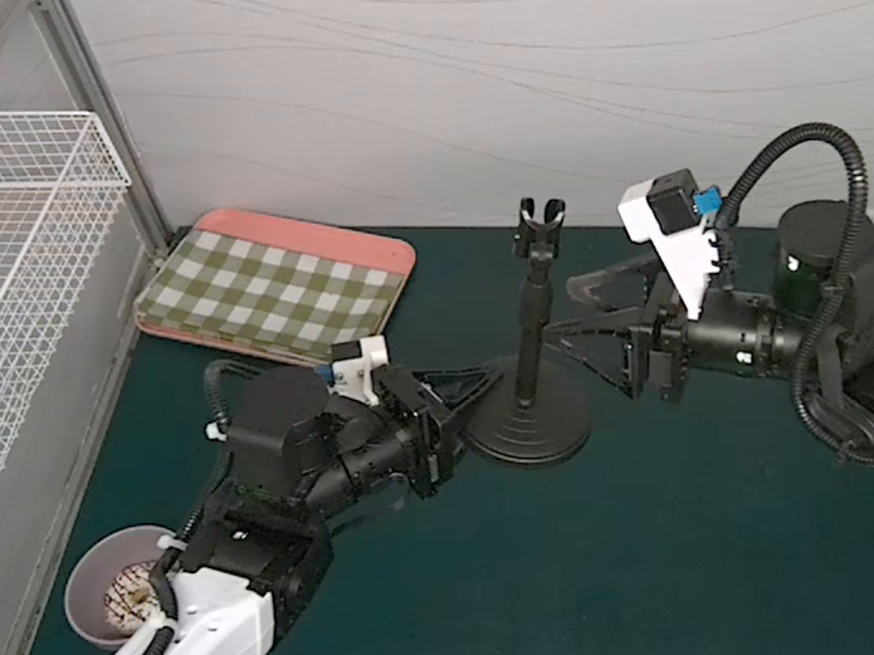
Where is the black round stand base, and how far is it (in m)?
(514, 436), 0.724 m
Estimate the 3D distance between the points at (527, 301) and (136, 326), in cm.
67.8
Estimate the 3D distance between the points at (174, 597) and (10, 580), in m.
0.52
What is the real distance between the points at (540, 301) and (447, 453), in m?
0.15
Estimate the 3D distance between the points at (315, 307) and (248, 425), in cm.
56.9
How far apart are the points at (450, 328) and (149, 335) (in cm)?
36.8
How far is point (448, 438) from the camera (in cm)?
69.7
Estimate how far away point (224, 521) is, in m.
0.64
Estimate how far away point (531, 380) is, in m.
0.73
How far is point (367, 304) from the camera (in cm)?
114.2
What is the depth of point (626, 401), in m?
0.63
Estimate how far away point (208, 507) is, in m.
0.63
